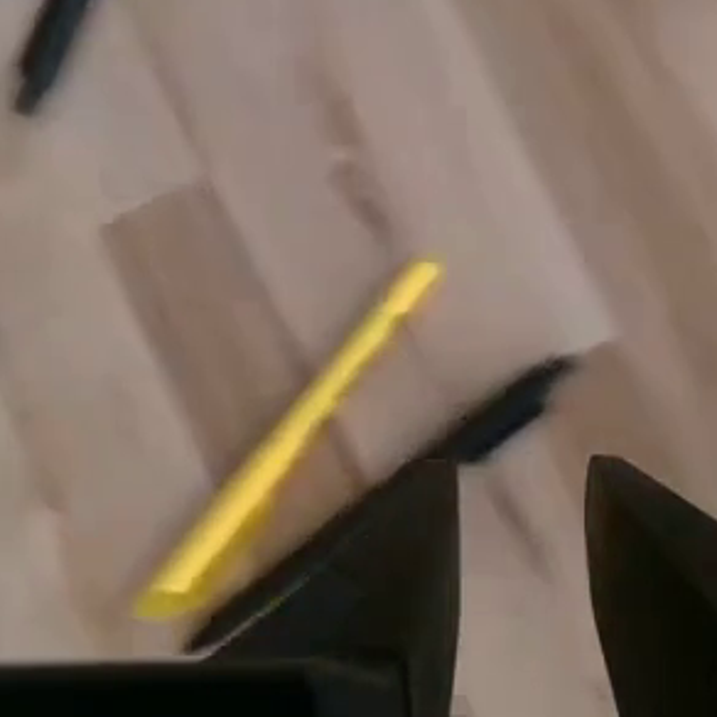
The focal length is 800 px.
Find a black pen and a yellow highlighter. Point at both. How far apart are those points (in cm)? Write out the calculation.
Black pen: at (60, 23), depth ≈ 24.9 cm
Yellow highlighter: at (185, 580), depth ≈ 23.6 cm
Gap across the image ≈ 17.8 cm
Depth gap = 24.9 - 23.6 = 1.3 cm
Total distance = √(gap across the image² + depth gap²) = √(17.8² + 1.3²) = 17.8 cm
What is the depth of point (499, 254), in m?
0.247
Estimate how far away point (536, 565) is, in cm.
24.3
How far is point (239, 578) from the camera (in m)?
0.247
